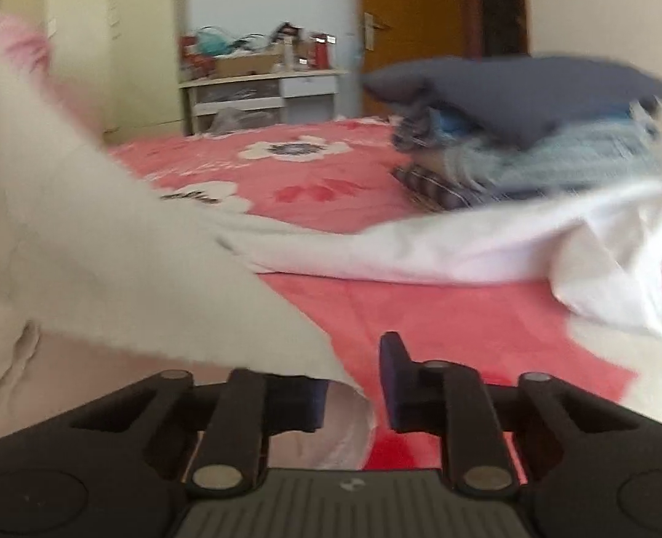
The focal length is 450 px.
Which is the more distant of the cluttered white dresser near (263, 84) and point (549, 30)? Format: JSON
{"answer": "cluttered white dresser near (263, 84)"}
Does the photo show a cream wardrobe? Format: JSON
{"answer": true}
